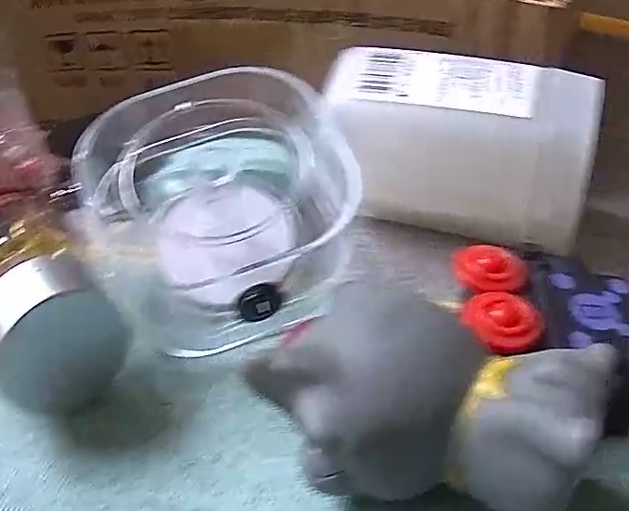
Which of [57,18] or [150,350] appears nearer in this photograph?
[150,350]

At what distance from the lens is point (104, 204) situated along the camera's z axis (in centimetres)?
18.3

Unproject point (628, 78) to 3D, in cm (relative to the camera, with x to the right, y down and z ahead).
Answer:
(17.9, -11.1, 36.7)

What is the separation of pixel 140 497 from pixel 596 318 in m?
0.123

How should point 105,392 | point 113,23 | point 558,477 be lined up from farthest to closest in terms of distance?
1. point 113,23
2. point 105,392
3. point 558,477

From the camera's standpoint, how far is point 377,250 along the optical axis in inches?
9.30

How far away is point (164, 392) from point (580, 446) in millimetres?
115

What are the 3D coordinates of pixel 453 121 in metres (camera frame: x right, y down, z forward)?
(0.040, -0.040, 0.198)

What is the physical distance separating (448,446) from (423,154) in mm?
100

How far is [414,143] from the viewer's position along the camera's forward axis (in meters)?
0.205

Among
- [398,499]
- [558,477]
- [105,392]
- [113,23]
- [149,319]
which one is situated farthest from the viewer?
[113,23]

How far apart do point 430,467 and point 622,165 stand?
0.203 metres

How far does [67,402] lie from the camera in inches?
6.93

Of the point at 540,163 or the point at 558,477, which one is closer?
the point at 558,477

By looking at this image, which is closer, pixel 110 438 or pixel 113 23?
pixel 110 438

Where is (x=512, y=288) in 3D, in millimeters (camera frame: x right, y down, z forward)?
(52, 8, 176)

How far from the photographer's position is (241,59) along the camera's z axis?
27.0 cm

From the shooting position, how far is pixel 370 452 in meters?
0.133

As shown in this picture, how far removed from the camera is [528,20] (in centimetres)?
21.9

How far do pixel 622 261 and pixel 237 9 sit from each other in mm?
172

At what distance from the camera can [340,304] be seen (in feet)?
0.501

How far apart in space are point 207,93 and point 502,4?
0.102m

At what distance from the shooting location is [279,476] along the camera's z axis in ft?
0.537
